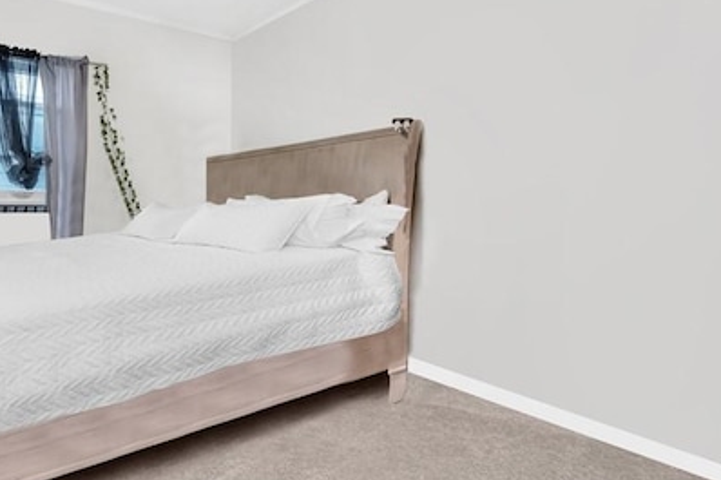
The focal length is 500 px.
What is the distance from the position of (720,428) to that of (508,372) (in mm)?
731

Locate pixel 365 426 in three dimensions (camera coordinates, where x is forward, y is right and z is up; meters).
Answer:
(2.10, 0.00, -0.76)

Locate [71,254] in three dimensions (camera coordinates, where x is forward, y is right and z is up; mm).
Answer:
(1983, -1249, -65)

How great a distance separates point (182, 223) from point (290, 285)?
109 cm

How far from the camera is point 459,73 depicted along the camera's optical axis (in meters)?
2.47

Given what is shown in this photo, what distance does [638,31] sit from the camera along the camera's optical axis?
6.42 feet

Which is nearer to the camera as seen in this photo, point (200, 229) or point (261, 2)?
point (200, 229)

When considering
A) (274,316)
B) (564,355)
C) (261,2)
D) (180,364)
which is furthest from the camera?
(261,2)

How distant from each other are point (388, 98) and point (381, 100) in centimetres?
5

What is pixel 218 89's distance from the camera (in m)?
3.90

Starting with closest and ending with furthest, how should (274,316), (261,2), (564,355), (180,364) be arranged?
(180,364)
(274,316)
(564,355)
(261,2)

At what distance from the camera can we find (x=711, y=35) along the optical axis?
5.97 feet

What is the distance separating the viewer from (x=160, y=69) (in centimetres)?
351

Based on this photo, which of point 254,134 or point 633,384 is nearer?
point 633,384

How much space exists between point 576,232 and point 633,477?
870 mm

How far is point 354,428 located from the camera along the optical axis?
2074 mm

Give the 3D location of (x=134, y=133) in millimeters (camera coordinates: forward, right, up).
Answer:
(3406, -1662, 783)

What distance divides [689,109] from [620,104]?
8.4 inches

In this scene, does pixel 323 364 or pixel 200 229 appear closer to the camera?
pixel 323 364

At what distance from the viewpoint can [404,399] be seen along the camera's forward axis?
241 cm

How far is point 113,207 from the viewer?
336cm

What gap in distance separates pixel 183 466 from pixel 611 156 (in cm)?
194

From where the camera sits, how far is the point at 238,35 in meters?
3.85
